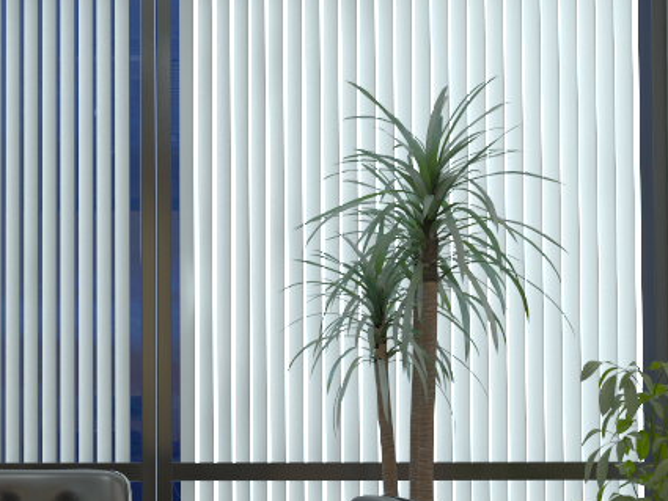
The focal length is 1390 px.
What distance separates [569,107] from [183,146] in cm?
173

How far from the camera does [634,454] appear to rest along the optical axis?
631cm

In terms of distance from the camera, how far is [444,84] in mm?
6326

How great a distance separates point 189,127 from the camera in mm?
6180

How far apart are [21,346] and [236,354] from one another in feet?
3.17

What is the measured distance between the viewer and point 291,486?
6147mm

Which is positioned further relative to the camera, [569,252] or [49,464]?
[569,252]

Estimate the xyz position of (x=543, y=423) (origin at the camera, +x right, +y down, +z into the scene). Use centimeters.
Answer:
(91, 77, 626)

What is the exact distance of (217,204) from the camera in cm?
620

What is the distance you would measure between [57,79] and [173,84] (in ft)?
1.72

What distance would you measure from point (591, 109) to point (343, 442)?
1.85m

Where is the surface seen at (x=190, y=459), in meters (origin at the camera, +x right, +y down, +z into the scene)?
(-0.63, 0.92, 6.08)

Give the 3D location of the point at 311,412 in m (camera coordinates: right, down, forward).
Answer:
(-0.10, 0.72, 6.17)

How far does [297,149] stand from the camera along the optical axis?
20.4ft

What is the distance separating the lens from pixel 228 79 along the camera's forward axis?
6.21m

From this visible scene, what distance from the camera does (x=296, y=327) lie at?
6.18 metres

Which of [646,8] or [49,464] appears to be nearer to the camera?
[49,464]

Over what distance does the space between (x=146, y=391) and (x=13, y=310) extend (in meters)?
0.71

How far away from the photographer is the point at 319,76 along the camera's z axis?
6.25 metres

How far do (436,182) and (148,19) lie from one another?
1.59 metres
